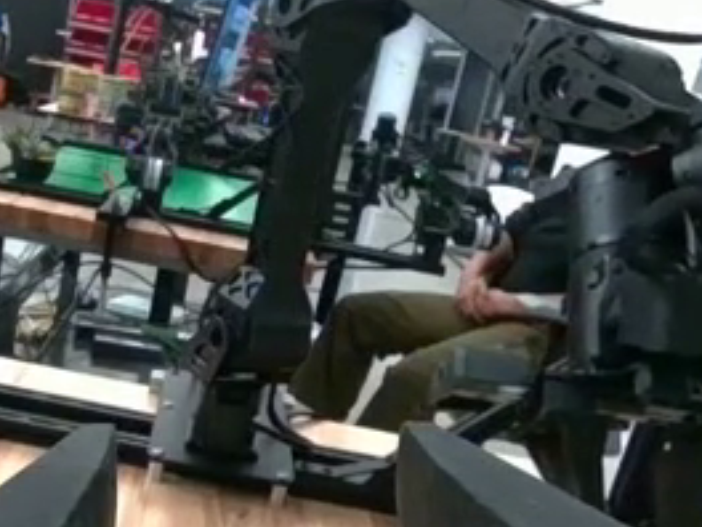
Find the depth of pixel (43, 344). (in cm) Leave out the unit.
238.7

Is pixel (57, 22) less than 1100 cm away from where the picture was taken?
Yes

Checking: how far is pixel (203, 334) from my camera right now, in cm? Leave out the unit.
73.5

